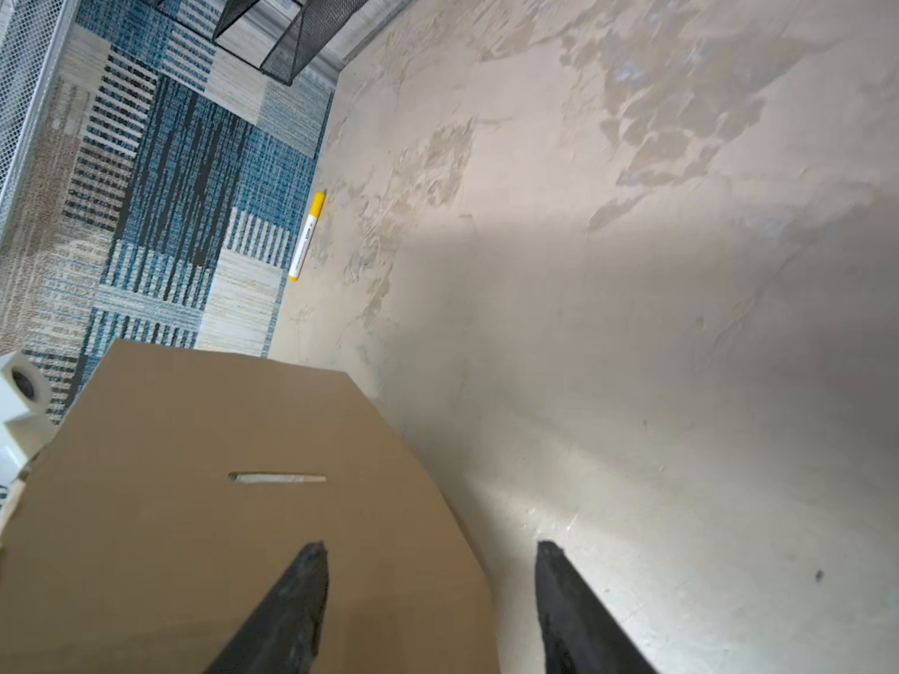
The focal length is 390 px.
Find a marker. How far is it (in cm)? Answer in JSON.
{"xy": [320, 197], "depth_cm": 62.1}
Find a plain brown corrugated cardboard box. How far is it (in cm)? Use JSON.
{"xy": [138, 552], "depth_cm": 12.3}
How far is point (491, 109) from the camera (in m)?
0.347
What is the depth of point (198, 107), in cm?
64.0
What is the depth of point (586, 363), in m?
0.229
